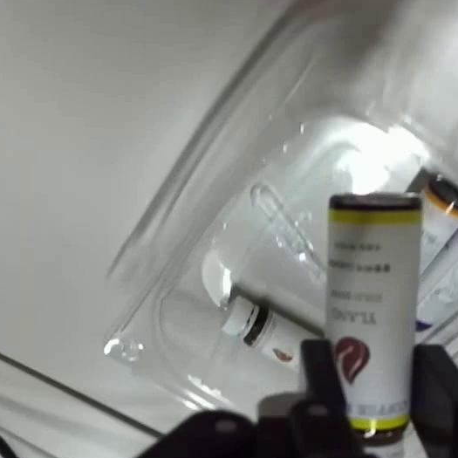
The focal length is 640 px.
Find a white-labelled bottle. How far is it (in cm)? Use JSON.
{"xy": [372, 302], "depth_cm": 15.8}
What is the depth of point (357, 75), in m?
0.289
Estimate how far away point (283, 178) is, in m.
0.325
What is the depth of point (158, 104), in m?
0.312
